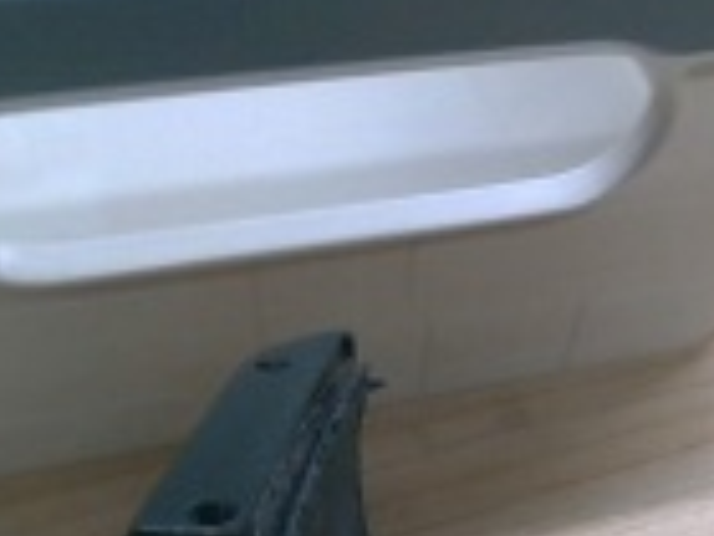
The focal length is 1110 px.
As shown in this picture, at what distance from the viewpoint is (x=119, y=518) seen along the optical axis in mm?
169

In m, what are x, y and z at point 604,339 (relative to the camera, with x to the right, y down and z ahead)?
(0.041, 0.012, 0.180)

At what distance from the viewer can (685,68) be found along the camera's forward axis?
0.130 meters

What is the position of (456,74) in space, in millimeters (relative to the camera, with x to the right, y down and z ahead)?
(23, -42, 245)

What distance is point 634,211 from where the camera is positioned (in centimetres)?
15.4

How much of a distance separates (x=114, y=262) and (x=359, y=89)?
11.3 cm

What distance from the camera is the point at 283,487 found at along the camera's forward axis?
7.8cm

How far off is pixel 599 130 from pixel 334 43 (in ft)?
0.426

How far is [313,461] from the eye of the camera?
0.084 m

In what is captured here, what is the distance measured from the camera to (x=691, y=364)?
19.0 cm

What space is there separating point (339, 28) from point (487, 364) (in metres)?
0.078

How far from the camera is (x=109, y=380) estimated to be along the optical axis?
0.524ft

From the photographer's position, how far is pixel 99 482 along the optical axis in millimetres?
173

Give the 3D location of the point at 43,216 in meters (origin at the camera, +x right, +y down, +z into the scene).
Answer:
(-0.057, -0.009, 0.216)

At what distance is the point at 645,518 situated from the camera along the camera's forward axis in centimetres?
16.9
